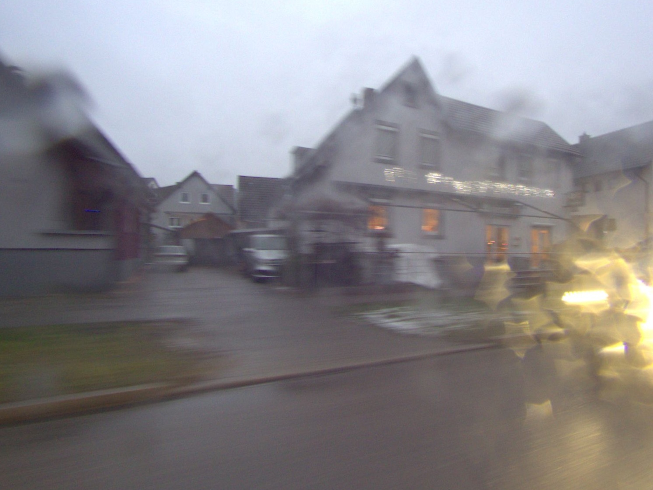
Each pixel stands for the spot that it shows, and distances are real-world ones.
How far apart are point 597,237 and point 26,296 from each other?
106 feet

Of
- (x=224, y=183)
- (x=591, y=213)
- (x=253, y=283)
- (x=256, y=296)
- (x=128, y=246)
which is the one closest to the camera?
(x=256, y=296)

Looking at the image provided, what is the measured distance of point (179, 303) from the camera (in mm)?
9877

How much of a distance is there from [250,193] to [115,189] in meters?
30.5

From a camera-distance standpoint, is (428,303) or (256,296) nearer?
(428,303)

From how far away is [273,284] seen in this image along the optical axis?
45.5 ft

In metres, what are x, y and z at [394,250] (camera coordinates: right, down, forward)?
(2.29, 0.19, 14.16)

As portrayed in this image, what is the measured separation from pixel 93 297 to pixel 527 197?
19234mm

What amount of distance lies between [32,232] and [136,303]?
4.62m

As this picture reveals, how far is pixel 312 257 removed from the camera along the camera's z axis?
12.8m

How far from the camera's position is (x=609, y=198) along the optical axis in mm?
30052

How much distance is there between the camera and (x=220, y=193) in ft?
168

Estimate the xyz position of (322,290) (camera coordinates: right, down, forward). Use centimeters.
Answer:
(-9, 124, 1234)

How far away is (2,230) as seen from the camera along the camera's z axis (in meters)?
11.9

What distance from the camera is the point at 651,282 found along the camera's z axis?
18.3ft

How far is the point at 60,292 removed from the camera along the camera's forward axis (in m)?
12.2

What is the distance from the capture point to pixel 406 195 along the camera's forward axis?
1777cm

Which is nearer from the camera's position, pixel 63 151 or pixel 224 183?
pixel 63 151

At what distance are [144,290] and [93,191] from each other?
6814mm

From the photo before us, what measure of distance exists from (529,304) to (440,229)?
383 inches

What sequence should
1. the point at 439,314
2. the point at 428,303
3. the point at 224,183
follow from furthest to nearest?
the point at 224,183, the point at 428,303, the point at 439,314

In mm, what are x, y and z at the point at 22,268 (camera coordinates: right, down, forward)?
(-7965, 576, 12069)

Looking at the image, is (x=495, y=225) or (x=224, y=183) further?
(x=224, y=183)
